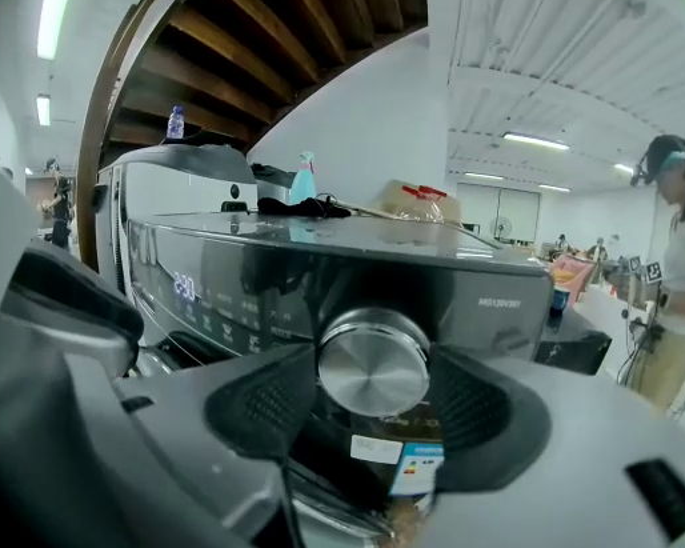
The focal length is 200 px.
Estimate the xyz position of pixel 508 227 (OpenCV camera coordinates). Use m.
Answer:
(5.478, -1.408, 5.196)

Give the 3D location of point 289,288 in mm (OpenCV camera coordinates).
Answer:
(-32, 9, 125)

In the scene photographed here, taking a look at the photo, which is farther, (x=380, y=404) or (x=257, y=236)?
(x=257, y=236)

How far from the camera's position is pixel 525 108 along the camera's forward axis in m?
1.524

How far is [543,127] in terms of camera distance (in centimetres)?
174.5

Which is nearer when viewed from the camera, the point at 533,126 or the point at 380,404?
the point at 380,404

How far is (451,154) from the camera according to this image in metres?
4.082

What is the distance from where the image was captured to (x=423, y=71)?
1036 mm

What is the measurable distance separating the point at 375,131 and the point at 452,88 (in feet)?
5.787

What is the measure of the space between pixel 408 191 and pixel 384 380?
2.738ft

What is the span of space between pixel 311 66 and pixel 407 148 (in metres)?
1.018

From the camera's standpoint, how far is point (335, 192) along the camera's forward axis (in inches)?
61.02

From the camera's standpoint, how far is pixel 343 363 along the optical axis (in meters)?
0.103

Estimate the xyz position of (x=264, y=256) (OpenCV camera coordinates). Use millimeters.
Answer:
(-50, -10, 127)

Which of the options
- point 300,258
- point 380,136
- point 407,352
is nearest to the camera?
point 407,352

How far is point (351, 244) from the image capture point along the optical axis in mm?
122

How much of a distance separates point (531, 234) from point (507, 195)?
65.63 inches

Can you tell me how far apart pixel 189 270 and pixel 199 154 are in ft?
2.014

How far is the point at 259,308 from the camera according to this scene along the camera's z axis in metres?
0.136

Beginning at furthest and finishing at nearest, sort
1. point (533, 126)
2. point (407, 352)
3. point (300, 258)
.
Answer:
point (533, 126) > point (300, 258) > point (407, 352)

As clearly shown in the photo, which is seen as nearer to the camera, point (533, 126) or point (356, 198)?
point (356, 198)

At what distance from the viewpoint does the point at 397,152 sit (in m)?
1.351

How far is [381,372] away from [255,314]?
0.092m
